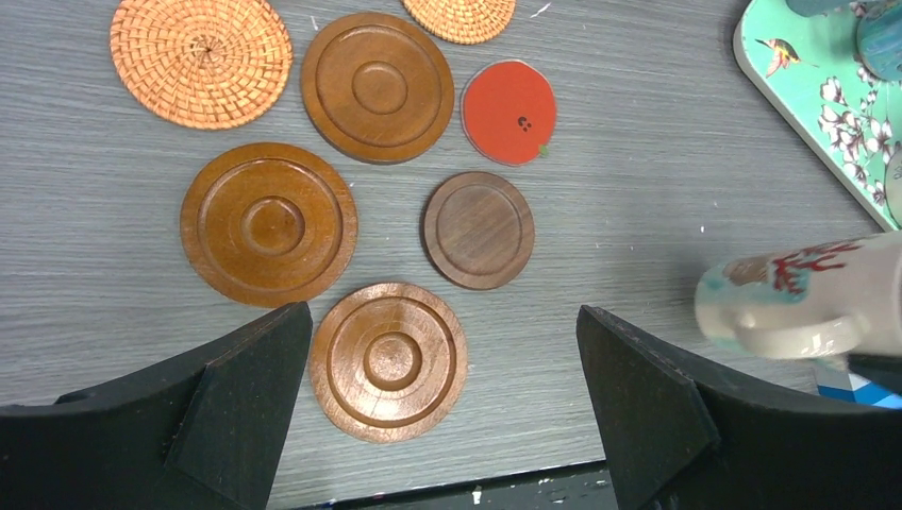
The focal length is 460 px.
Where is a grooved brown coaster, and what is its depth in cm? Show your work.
Pixel: (377, 82)
Endpoints: (301, 87), (453, 87)
Size in the image = 453 - 301 = 152 px
Real size: about 10.9 cm
Depth = focal length * real size / size in the image = 460 * 10.9 / 152 = 33.0 cm
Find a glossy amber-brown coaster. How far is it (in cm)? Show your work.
Pixel: (389, 340)
Endpoints: (314, 387), (463, 338)
Size in the image = sqrt((463 - 314)^2 + (387 - 338)^2) = 157 px
Real size: about 10.7 cm
Depth = focal length * real size / size in the image = 460 * 10.7 / 157 = 31.4 cm
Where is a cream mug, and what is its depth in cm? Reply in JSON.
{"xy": [800, 303], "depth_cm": 28.0}
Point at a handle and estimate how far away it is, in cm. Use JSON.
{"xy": [828, 339], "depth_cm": 25.2}
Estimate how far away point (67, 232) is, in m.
0.273
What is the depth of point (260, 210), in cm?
30.0
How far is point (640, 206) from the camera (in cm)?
39.8
